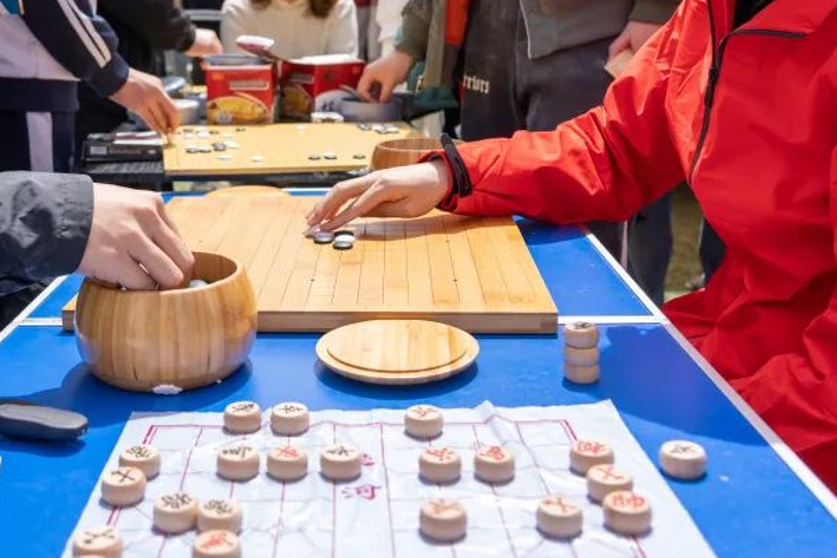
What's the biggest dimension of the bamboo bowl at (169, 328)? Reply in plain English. At full length, the bamboo bowl at (169, 328) measures close to 0.15 metres.
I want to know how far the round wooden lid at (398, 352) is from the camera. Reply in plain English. The round wooden lid at (398, 352) appears at a camera distance of 1.32 metres.
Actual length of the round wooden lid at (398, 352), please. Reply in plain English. End to end, the round wooden lid at (398, 352) spans about 0.14 metres.
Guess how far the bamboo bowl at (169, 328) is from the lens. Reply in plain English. Along the camera's viewing axis, the bamboo bowl at (169, 328) is 1.28 metres out.
